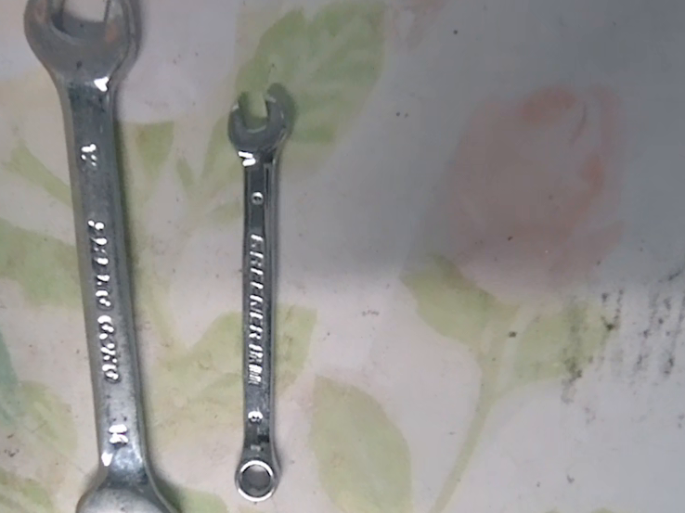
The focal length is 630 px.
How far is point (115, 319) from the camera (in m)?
0.17
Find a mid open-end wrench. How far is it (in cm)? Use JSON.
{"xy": [86, 50], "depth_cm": 15.3}
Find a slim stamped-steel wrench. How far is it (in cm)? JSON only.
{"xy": [253, 139], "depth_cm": 15.6}
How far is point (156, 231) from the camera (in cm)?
16.5
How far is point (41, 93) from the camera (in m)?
0.16
